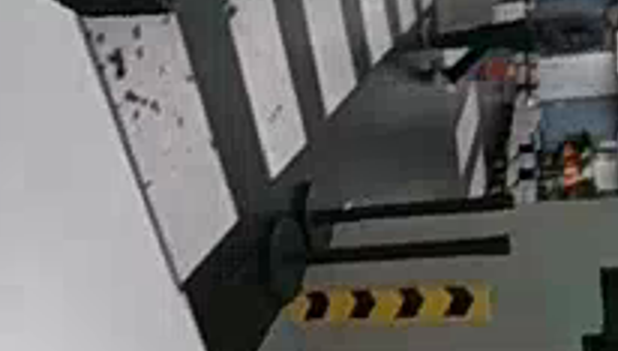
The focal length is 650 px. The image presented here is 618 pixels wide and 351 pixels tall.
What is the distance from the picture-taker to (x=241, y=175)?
2.342m

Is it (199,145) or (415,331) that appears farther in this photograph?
(415,331)

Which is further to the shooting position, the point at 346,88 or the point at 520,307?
the point at 346,88

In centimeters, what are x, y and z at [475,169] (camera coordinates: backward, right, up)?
(-798.9, 209.8, 7.9)

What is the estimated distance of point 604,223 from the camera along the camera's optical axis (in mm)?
2616

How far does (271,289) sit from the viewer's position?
8.028 feet

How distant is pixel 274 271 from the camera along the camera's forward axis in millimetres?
2453

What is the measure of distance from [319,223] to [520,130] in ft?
28.705

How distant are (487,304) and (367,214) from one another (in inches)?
27.44

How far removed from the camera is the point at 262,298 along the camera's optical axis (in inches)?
94.86

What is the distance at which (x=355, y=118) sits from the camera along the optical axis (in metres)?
3.587

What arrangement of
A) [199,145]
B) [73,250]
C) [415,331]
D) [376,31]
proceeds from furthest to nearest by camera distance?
[376,31]
[415,331]
[199,145]
[73,250]

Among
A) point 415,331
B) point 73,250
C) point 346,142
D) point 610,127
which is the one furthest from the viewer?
point 610,127

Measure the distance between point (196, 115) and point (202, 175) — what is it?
7.31 inches

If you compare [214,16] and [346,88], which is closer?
[214,16]

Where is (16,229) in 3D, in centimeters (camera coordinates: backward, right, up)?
(-45.5, -18.5, -3.6)

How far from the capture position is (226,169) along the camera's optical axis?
7.409 ft

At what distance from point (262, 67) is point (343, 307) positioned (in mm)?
969

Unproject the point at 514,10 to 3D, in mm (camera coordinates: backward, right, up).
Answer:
(-9452, 3061, 2469)

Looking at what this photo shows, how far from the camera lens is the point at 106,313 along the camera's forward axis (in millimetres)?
522

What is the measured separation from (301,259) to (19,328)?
208.8 cm

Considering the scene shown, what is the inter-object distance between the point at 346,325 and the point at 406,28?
2.923 m

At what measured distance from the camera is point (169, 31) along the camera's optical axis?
200.9 centimetres
